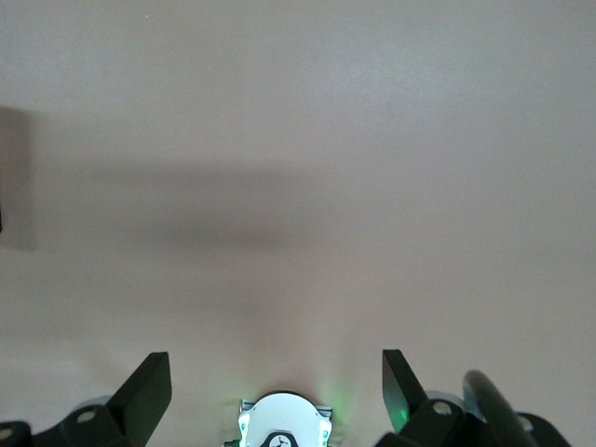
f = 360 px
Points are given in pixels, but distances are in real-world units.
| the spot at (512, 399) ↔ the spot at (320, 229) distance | 51.0 cm |
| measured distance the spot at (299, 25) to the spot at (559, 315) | 66.4 cm |
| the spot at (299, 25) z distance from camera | 53.3 cm |
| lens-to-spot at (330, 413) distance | 72.5 cm |
